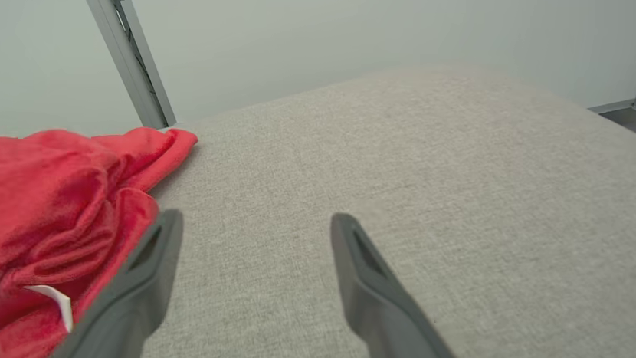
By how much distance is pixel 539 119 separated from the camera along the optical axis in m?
0.318

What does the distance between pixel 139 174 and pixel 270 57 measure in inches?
18.14

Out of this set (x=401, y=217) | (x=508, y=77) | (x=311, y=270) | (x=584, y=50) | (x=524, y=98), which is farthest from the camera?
(x=584, y=50)

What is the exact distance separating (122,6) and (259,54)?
9.23 inches

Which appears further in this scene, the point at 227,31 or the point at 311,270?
the point at 227,31

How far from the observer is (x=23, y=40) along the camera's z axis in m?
0.557

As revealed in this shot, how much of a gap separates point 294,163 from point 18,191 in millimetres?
184

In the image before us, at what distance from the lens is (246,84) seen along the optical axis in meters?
0.690

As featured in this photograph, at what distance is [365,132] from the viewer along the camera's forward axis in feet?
1.063

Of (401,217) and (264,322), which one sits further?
(401,217)

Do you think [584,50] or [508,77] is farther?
[584,50]

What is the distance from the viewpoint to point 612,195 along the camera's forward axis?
23.9 cm

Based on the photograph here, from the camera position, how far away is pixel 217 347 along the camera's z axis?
17.3 cm

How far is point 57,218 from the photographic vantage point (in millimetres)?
179

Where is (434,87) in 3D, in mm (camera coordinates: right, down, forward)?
(111, -88, 387)

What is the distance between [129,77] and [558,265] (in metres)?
0.668

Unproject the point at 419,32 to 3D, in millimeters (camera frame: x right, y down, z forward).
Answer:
(176, -258, 710)

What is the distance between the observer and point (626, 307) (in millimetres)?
179

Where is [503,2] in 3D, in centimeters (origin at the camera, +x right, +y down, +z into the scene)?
(31.6, -30.4, 71.0)

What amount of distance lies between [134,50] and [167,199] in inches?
18.69

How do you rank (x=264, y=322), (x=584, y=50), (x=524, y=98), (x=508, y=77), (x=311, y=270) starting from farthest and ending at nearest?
(x=584, y=50)
(x=508, y=77)
(x=524, y=98)
(x=311, y=270)
(x=264, y=322)

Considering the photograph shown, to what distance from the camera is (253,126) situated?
36.6cm

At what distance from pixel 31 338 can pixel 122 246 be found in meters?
0.069
